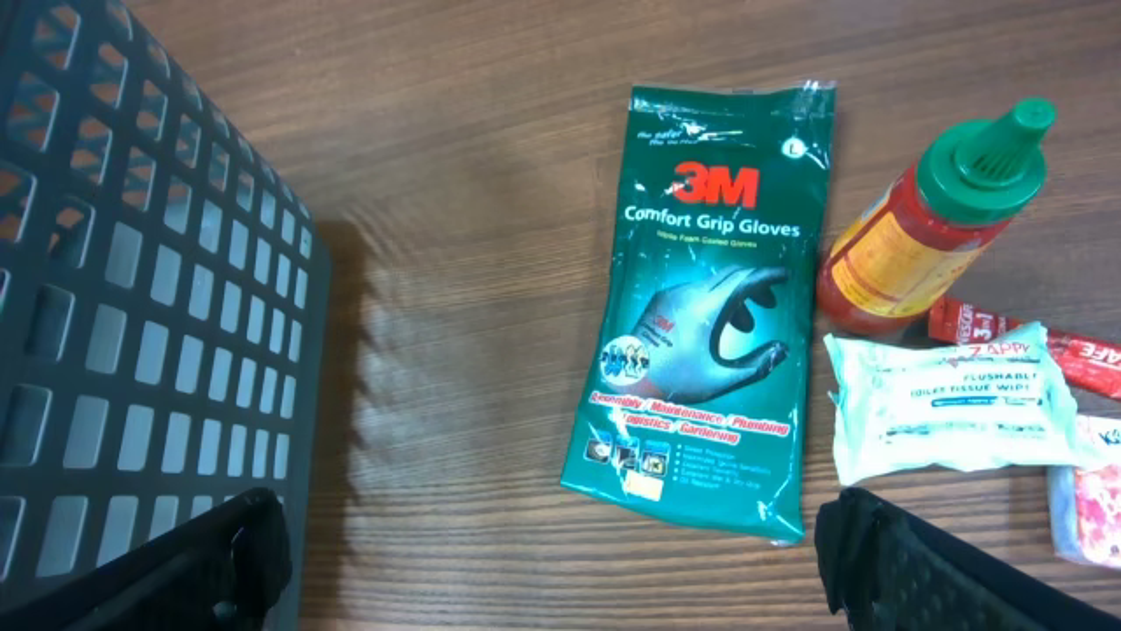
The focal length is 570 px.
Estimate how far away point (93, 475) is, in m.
0.216
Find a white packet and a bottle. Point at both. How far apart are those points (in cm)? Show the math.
White packet: at (967, 409), depth ~ 29.6 cm
Bottle: at (901, 255), depth ~ 26.0 cm
Gap in the image plane ~ 9.6 cm
Depth gap = 29.6 - 26.0 = 3.6 cm
Total distance = sqrt(gap in the image plane**2 + depth gap**2) = sqrt(9.6**2 + 3.6**2) = 10.3 cm
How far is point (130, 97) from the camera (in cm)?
24.6
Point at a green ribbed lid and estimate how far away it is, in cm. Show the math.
Location: (983, 167)
Edges: (976, 121), (1011, 215)
Span in pixels = sqrt((1011 - 976)**2 + (215 - 121)**2) = 100 px
True span ~ 3.8 cm
Distance = focal length * true span / span in pixels = 570 * 3.8 / 100 = 21.7 cm
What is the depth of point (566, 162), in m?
0.427
